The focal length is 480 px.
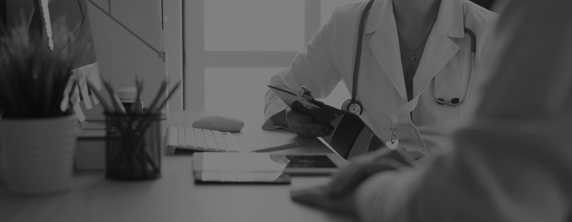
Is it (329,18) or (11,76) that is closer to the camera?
(11,76)

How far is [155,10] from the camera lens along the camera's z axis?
1.77 meters

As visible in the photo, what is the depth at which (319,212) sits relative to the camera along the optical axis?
59 centimetres

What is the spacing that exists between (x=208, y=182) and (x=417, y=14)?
3.39 feet

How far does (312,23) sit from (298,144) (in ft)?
8.18

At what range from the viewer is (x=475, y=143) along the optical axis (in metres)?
0.41

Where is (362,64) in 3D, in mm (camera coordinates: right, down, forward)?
(235, -142, 1452)

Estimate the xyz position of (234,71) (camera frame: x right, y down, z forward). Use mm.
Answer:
(-372, -289, 3462)

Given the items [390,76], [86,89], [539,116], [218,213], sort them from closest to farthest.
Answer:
[539,116] < [218,213] < [86,89] < [390,76]

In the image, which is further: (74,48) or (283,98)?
(283,98)

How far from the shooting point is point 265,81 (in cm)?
352

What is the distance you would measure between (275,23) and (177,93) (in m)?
0.87

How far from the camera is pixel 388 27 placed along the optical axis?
145 cm

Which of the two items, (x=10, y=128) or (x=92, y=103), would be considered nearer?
(x=10, y=128)

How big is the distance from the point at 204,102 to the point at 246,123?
2052 millimetres

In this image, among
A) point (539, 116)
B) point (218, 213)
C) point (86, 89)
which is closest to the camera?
point (539, 116)

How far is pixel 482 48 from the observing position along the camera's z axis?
1338 mm

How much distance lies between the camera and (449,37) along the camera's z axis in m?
1.38

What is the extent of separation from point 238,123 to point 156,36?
2.16 feet

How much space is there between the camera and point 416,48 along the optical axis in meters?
1.48

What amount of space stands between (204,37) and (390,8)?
82.0 inches

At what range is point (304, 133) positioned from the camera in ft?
3.78

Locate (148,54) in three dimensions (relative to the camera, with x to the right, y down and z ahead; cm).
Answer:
(-49, -20, 169)
